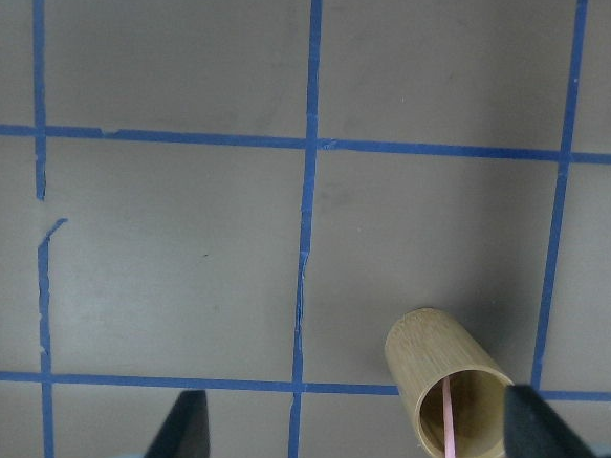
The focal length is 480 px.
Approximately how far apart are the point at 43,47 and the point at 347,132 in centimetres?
27.8

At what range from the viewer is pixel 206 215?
45.1 cm

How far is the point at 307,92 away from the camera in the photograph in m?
0.431

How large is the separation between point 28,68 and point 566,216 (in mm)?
507

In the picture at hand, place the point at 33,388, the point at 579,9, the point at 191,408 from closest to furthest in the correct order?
the point at 191,408 → the point at 579,9 → the point at 33,388

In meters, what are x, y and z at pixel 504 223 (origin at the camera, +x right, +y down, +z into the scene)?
(0.187, -0.005, 0.449)

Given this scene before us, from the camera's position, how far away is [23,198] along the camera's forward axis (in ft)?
1.477

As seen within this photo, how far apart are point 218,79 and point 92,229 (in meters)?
0.181

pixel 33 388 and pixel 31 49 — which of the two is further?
pixel 33 388

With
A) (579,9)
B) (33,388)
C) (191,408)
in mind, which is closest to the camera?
(191,408)

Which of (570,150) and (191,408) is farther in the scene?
(570,150)

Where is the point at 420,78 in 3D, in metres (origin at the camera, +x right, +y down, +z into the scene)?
(0.103, -0.135, 0.428)

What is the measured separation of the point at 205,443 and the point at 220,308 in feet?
1.068

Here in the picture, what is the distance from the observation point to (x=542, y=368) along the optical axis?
1.552ft

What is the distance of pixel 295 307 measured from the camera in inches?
18.31

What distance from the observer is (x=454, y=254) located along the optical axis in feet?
1.492

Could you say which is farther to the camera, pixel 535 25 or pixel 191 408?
pixel 535 25

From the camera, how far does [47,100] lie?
1.427 feet

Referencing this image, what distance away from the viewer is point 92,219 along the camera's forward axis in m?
0.453

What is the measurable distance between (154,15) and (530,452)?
1.407ft

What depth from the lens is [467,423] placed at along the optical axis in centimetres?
39.3

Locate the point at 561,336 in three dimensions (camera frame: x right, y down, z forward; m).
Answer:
(0.250, 0.106, 0.467)

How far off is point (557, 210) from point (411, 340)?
18.7 cm
